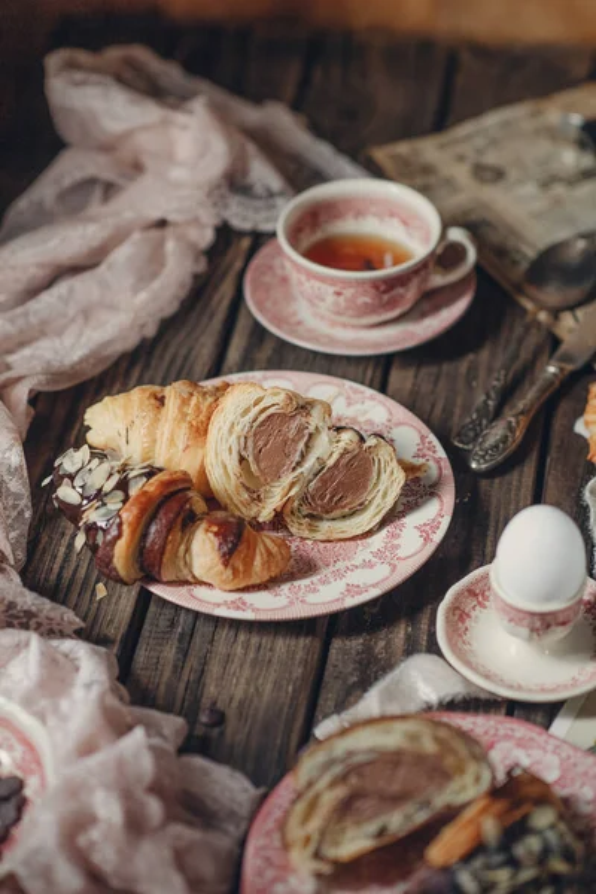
Query: how far the teacup near (373, 221) from the pink floral plate near (353, 556)
[cm] Round it. Answer in JSON.
Result: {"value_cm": 29}
Query: The small pink saucer near (340, 337) to the chocolate pastry roll near (157, 525), how far, in cm? Round it. Answer in JSON.
Result: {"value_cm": 23}
Query: How long would the small pink saucer near (340, 337) be if I held it up to a ruler, in cm? Round it. Answer in JSON.
Result: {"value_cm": 13}
Query: What width must the gripper clear to close on the chocolate pastry roll near (157, 525), in cm? Round it. Answer in JSON.
Result: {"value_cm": 6}
Query: how wide would u say the teacup near (373, 221) is
[cm] Round it. Answer in JSON.
Result: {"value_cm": 13}
Query: Which would the camera see as farther away: the teacup near (373, 221) or the chocolate pastry roll near (157, 525)? Answer in JSON.
Result: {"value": "teacup"}
Query: Quick one: the small pink saucer near (340, 337) or the pink floral plate near (353, 556), which is farther out from the camera? Answer in JSON.
Result: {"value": "small pink saucer"}
